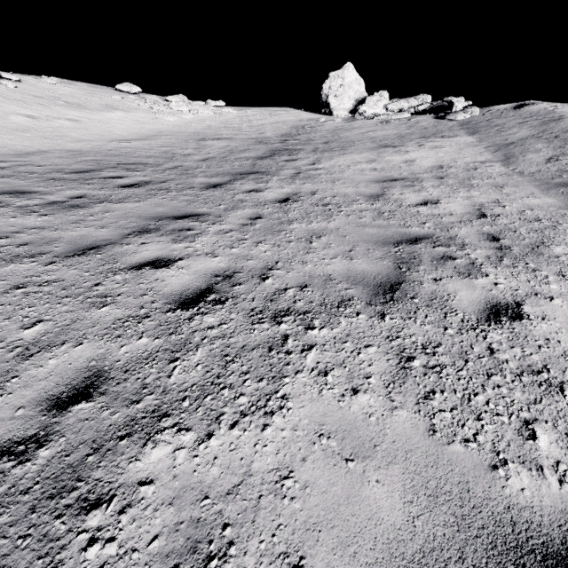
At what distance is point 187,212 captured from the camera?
18.5 ft

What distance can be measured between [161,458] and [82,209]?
5632 millimetres

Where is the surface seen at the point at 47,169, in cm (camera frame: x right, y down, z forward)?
(-680, -328, 816)

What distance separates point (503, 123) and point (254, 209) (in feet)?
45.0

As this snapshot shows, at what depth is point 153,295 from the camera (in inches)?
124

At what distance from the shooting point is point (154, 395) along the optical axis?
207 centimetres

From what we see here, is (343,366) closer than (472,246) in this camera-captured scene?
Yes

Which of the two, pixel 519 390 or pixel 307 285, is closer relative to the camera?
pixel 519 390

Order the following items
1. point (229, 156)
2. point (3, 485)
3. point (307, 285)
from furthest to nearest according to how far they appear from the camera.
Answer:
point (229, 156) → point (307, 285) → point (3, 485)

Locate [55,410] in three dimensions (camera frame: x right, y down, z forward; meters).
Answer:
(-1.57, 0.87, 1.95)

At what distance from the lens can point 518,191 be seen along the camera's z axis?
7.01 meters

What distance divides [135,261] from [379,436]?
11.5ft

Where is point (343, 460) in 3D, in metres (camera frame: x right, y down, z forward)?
(0.36, 1.07, 1.72)

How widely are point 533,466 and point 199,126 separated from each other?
1953 cm

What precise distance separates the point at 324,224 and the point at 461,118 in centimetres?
1437

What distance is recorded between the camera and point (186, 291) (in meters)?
3.24

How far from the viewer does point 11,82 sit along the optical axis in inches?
599

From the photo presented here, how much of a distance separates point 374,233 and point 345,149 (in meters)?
8.24

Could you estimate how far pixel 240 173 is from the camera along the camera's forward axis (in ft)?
28.7

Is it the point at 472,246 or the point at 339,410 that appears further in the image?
the point at 472,246

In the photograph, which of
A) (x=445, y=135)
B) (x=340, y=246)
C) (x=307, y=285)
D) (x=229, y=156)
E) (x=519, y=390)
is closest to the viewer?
(x=519, y=390)

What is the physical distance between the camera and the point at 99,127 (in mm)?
14336

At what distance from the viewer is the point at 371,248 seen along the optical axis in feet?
14.2
